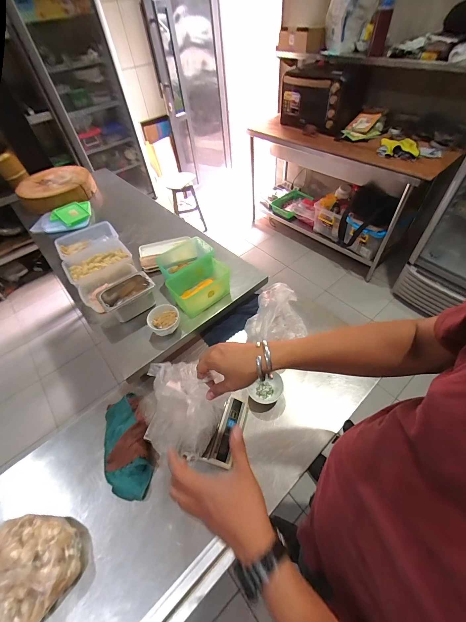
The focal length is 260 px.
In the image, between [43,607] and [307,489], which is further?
[307,489]

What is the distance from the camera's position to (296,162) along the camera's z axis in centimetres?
190.9

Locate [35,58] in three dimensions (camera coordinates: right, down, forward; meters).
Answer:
(-1.117, -1.424, 1.480)

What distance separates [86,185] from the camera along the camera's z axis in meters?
1.394

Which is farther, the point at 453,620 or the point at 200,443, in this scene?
the point at 200,443

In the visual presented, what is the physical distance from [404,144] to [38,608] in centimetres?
223.8

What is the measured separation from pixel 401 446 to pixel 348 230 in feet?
5.756

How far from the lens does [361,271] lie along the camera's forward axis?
1932mm

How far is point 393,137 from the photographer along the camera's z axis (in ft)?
4.966

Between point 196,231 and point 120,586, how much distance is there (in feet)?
3.736

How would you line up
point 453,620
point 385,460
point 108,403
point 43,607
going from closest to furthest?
point 453,620, point 385,460, point 43,607, point 108,403

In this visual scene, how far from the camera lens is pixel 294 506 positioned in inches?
47.16

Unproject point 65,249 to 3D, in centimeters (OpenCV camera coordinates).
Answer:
(-69.9, -25.7, 109.2)

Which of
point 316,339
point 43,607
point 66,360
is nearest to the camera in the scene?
point 316,339

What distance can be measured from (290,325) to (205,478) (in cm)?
53.6

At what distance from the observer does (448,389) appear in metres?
0.255

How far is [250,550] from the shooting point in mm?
299

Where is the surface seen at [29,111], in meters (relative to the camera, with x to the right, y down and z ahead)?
(-1.293, -1.268, 1.665)

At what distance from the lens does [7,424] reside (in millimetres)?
1515

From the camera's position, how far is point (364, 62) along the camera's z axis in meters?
1.391

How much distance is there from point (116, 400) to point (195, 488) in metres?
0.535

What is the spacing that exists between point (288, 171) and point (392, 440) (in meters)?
2.419

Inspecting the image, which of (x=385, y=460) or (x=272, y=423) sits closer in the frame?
(x=385, y=460)
